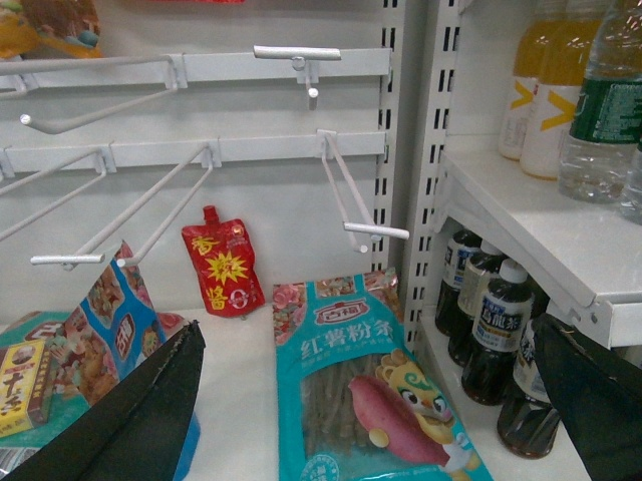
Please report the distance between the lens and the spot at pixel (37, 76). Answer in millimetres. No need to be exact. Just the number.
435

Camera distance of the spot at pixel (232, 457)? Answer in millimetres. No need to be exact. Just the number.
425

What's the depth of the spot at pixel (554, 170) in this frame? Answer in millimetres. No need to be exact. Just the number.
443

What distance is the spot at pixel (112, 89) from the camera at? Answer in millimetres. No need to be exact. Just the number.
467

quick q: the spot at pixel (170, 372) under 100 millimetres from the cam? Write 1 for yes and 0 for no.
1

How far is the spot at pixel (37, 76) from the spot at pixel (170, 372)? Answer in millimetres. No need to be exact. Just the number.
505

